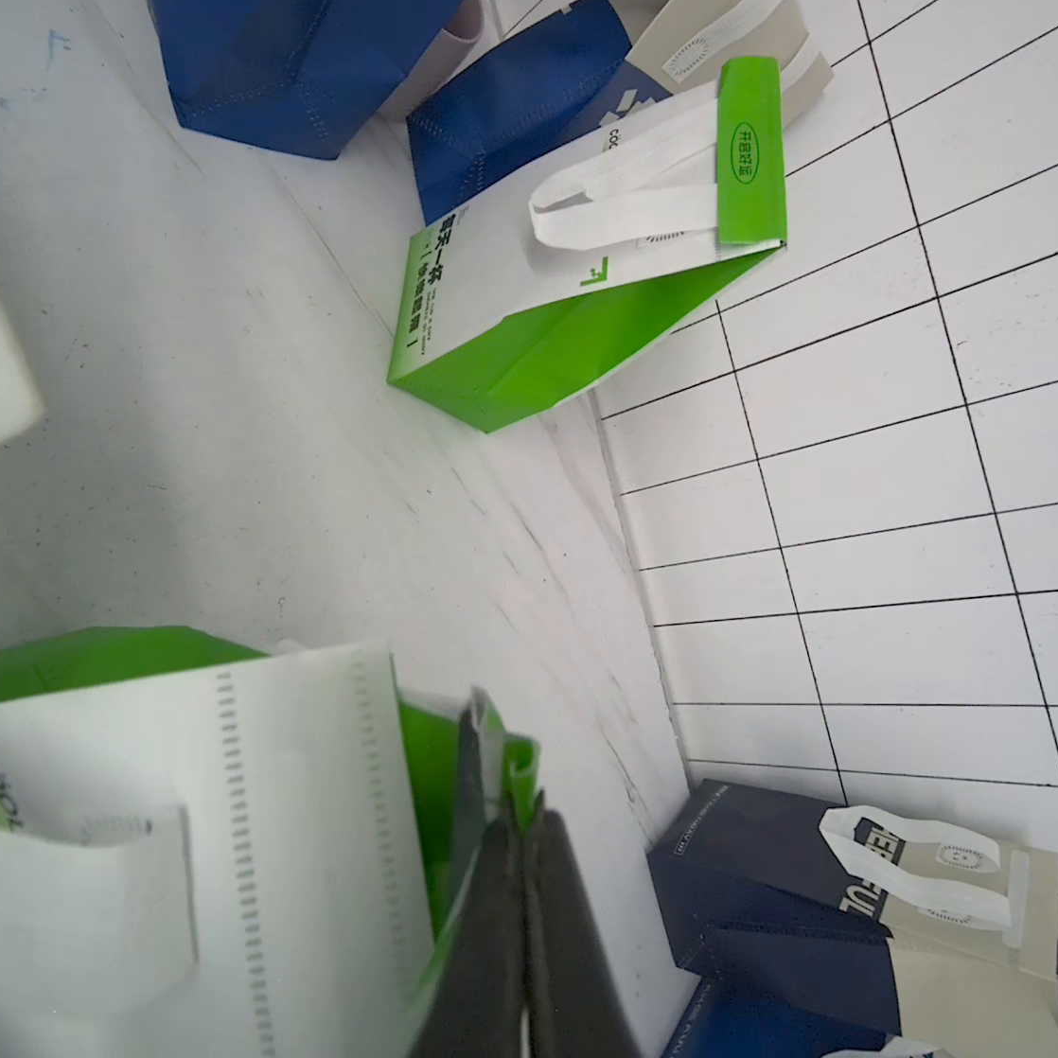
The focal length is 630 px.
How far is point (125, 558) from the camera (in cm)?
31.7
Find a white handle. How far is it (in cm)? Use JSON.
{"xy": [955, 902], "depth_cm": 42.4}
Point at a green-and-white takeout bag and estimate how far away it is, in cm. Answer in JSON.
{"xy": [551, 279], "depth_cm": 36.4}
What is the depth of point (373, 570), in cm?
42.2
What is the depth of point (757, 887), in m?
0.492
